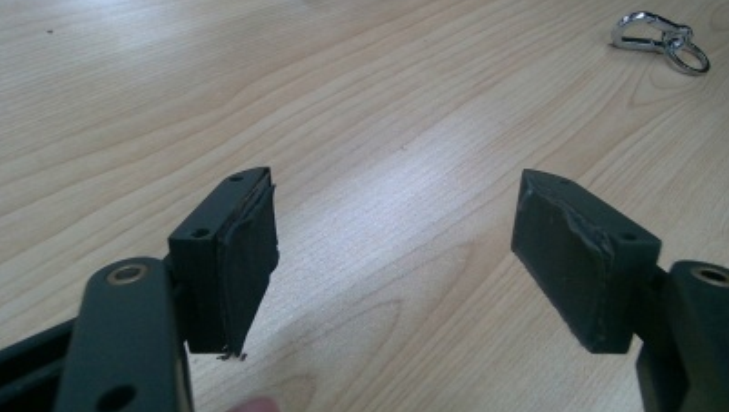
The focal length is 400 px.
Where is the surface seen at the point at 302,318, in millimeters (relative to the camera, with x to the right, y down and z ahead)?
(-21, 39, 139)

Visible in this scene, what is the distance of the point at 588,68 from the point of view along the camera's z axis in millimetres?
231

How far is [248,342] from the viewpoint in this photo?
133mm

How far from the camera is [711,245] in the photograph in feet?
0.563

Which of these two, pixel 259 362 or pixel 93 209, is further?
pixel 93 209

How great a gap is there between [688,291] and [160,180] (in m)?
0.169

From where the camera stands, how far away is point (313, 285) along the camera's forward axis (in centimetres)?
14.5

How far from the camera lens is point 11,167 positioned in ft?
0.517

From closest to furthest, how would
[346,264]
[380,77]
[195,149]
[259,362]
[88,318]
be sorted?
[88,318] → [259,362] → [346,264] → [195,149] → [380,77]

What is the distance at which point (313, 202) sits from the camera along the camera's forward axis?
16.3 centimetres

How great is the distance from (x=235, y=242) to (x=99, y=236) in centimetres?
9.9

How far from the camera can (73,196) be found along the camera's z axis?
0.504 feet

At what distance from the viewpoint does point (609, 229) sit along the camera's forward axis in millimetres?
73

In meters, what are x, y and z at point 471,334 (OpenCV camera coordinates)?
(0.039, 0.046, 0.141)

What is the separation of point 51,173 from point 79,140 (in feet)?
0.058

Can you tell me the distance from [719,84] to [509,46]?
5.18 inches

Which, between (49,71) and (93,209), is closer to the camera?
(93,209)

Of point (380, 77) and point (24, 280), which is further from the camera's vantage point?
point (380, 77)

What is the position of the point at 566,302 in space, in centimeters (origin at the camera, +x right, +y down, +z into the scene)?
(4.4, 2.1, 8.4)

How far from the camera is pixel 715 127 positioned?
21.4 cm

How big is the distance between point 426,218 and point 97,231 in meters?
0.126

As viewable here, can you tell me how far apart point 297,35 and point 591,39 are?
186 millimetres

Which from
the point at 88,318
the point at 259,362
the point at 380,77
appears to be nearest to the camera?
the point at 88,318
